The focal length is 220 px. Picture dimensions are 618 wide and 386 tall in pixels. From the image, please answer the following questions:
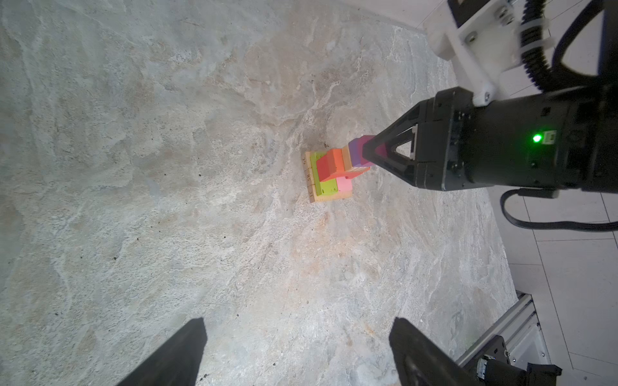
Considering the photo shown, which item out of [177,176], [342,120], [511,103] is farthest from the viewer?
[342,120]

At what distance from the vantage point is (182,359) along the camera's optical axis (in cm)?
7.3

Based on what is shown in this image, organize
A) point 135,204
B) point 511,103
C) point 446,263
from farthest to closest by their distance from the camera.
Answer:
point 446,263 → point 135,204 → point 511,103

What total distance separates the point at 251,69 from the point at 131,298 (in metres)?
0.320

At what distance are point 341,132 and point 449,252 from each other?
13.66 inches

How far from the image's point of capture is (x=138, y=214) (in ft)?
0.784

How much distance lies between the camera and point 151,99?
263 millimetres

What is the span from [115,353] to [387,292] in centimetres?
37.5

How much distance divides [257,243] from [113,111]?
219mm

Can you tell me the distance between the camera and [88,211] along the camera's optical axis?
221mm

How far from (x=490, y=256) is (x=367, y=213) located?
1.350 feet

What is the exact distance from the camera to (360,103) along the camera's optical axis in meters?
0.426

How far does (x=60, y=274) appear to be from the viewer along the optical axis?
20.4cm

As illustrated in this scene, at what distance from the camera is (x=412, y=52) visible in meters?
0.541

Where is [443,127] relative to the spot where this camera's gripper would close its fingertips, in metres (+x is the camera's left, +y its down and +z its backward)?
(-0.116, -0.109, -0.076)

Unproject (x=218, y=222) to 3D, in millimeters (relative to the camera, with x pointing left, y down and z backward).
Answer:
(101, 20, -273)

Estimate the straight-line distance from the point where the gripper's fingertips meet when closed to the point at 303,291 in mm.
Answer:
224

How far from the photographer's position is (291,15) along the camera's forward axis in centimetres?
38.4

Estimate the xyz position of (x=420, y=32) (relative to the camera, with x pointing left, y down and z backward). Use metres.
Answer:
(-0.327, -0.433, -0.576)

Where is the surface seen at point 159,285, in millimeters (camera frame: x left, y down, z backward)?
(152, 81, -237)

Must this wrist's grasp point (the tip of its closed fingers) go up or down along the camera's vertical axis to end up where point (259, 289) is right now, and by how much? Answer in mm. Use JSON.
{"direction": "down", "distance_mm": 51}

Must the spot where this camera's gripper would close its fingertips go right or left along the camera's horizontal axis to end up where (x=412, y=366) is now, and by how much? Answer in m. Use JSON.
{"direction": "right", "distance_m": 0.042}

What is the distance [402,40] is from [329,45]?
0.246m

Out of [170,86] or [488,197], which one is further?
[488,197]

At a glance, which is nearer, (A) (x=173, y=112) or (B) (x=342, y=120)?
(A) (x=173, y=112)

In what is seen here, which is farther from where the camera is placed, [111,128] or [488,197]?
[488,197]

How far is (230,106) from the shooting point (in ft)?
1.004
